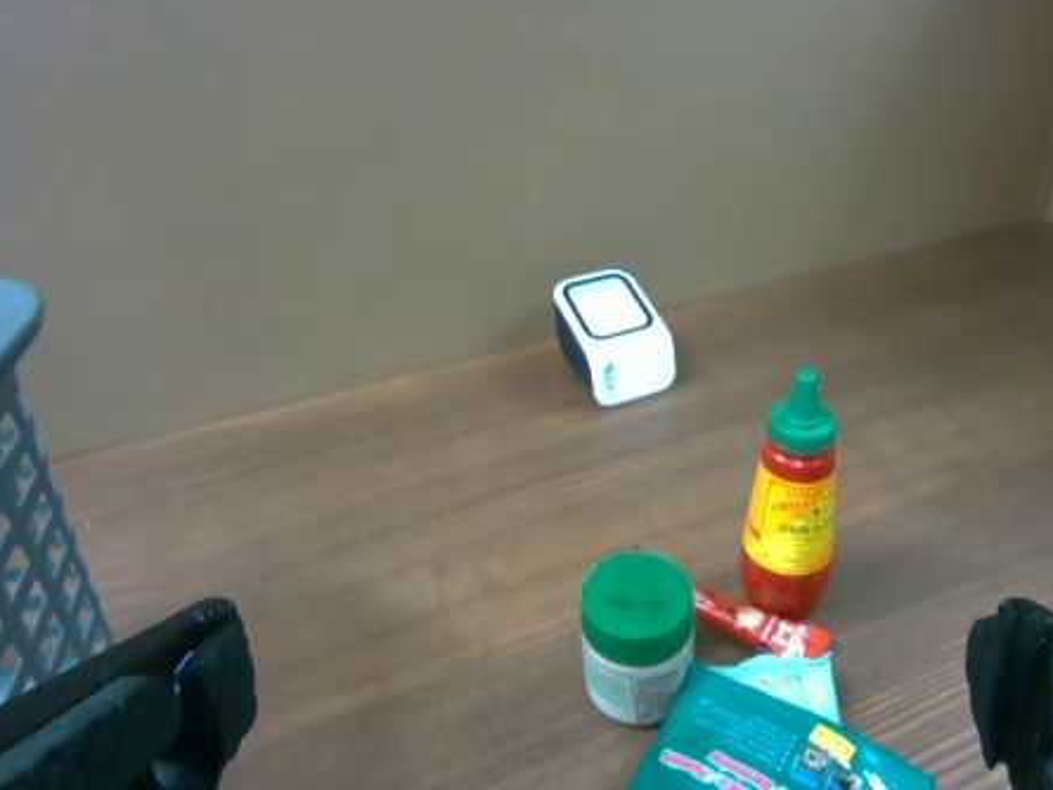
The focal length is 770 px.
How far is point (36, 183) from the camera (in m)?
0.59
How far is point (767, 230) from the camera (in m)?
0.92
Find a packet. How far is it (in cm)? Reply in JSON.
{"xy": [744, 741], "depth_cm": 39.4}
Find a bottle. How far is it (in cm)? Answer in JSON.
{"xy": [791, 514], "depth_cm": 47.1}
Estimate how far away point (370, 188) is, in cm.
69.9
